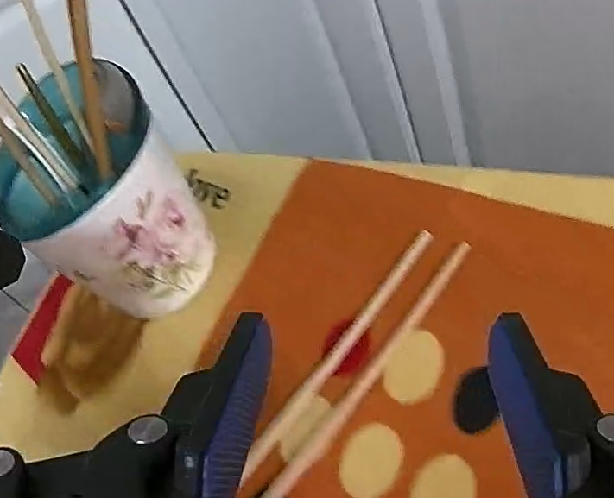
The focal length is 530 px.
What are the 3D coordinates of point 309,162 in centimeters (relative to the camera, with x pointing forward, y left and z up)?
(39.6, -0.2, 6.4)

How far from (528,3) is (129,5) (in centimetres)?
63.3

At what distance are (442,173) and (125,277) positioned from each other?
0.705 feet

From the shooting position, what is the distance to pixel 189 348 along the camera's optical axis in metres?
0.34

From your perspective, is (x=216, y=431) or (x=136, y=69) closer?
(x=216, y=431)

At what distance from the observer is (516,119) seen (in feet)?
2.06

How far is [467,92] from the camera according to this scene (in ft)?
2.08

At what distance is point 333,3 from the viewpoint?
0.61 m

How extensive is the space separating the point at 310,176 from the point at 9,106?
0.22 metres

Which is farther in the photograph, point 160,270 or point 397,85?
point 397,85

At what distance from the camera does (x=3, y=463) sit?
0.239 feet

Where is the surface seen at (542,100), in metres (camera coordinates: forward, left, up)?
(0.583, -0.285, 0.178)

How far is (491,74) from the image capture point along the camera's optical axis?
590 mm

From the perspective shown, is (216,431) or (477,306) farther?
(477,306)

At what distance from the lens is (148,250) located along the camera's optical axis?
0.31 m

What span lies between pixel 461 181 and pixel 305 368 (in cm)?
15.5

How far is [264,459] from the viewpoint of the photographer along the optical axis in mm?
277

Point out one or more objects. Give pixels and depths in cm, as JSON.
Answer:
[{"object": "utensil cup", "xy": [125, 219], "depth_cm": 28.6}]
